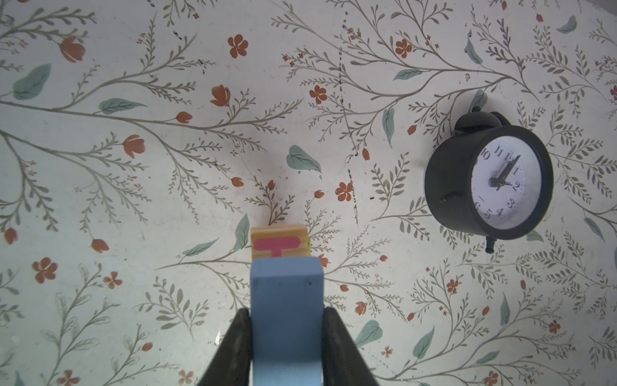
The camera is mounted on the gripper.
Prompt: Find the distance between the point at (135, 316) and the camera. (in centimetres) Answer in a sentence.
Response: Seen from the camera, the point at (135, 316) lies at a depth of 16.5 cm.

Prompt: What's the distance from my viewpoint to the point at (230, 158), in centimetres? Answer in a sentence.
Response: The point at (230, 158) lies at roughly 17.9 cm from the camera.

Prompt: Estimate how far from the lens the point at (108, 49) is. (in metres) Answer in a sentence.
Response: From the lens, the point at (108, 49) is about 0.154 m away.

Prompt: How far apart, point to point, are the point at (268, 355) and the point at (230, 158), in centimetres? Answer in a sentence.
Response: As the crow flies, the point at (268, 355) to the point at (230, 158) is 13.3 cm.

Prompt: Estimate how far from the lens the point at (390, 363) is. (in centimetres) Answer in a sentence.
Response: The z-distance from the camera to the point at (390, 363) is 22.2 cm.

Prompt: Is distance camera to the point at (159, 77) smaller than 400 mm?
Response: Yes.

